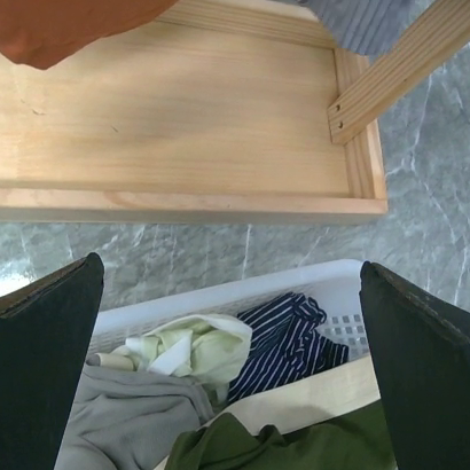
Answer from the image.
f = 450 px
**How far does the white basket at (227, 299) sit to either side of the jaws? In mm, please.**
left 11 millimetres

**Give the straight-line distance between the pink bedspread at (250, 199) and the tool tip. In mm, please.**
not in frame

